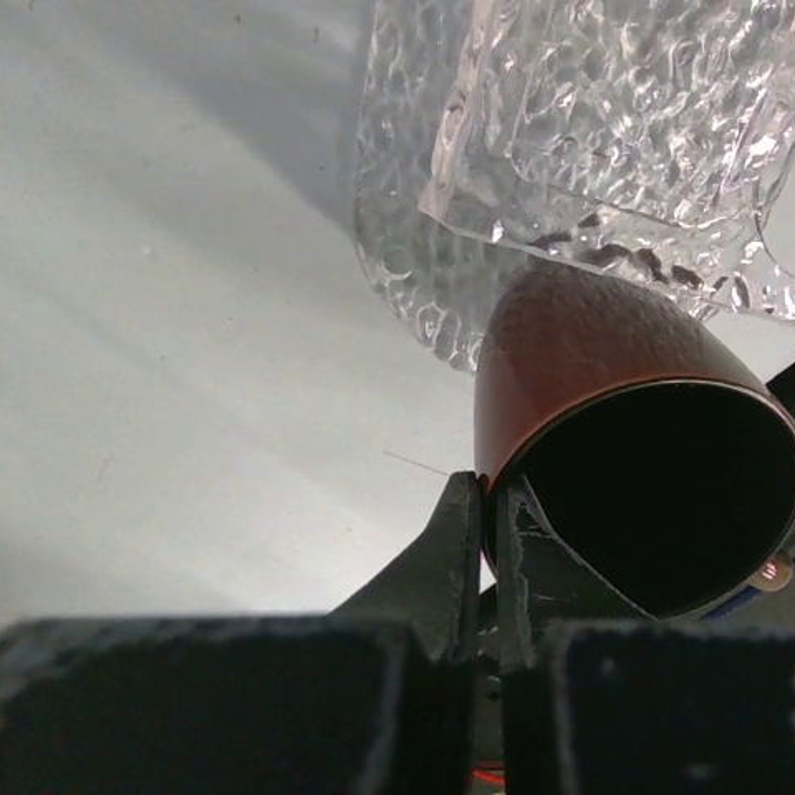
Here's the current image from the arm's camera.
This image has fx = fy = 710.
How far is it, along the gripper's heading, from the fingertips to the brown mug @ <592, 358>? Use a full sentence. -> Along the gripper's pointing direction, the brown mug @ <592, 358> lies ahead of the fingertips by 0.4 inches.
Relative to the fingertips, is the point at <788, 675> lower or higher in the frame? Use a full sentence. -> The point at <788, 675> is lower in the frame.
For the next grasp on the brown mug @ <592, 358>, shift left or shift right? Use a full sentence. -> Aligning the TCP with the brown mug @ <592, 358> requires a shift to the right.
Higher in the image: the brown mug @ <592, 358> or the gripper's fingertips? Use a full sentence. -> The brown mug @ <592, 358> is higher in the image.
